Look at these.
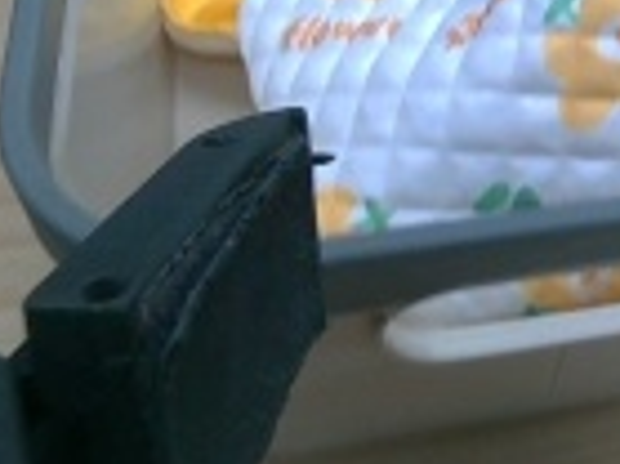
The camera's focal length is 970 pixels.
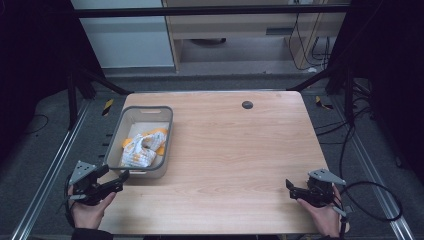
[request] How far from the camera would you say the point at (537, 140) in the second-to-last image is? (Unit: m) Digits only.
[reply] 0.17
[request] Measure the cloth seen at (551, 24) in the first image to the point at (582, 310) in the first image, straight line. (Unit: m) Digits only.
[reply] 0.06
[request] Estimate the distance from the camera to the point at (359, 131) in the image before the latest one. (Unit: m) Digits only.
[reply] 0.19
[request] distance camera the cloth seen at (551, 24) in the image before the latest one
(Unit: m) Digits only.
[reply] 0.17
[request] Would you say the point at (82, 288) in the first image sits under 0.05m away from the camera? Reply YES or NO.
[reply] NO
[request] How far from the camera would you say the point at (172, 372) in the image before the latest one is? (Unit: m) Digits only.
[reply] 0.07
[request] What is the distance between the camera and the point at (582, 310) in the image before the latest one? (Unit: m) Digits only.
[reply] 0.19
